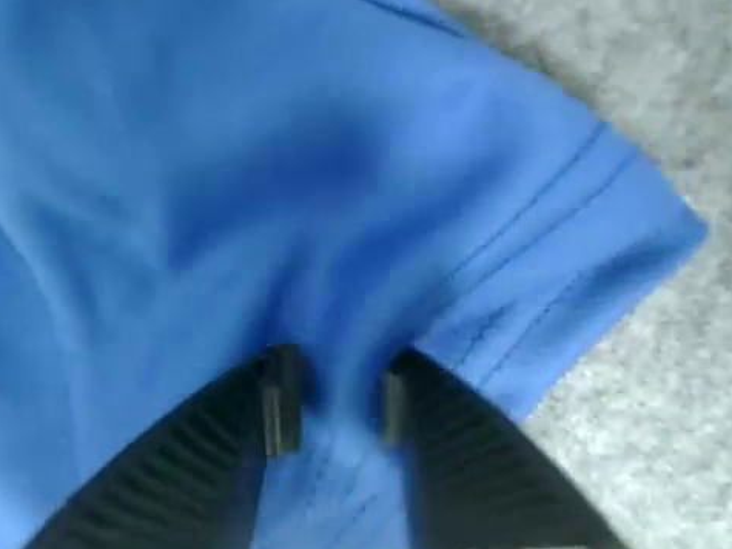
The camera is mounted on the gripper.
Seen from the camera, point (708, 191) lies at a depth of 124mm.
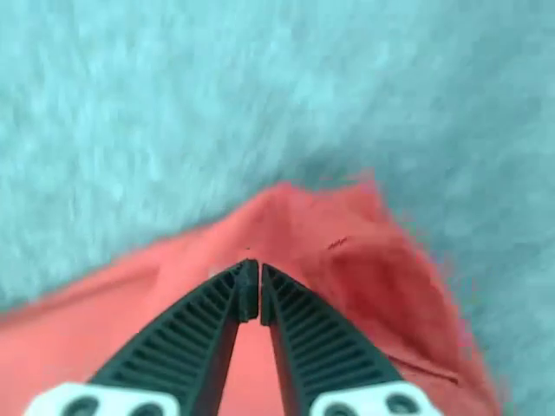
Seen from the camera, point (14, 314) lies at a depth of 157mm.
